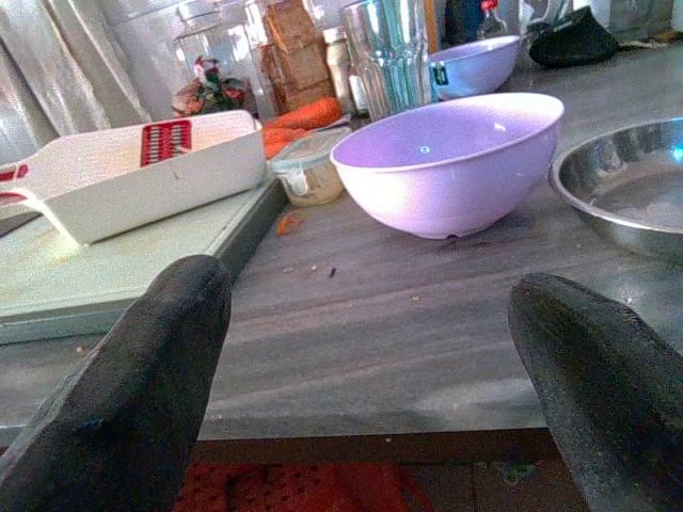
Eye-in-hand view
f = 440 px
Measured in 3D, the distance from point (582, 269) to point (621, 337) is 16 centimetres.
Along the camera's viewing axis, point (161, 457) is 7 centimetres out.
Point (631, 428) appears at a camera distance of 6 centimetres.
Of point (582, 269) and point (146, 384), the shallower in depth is point (146, 384).
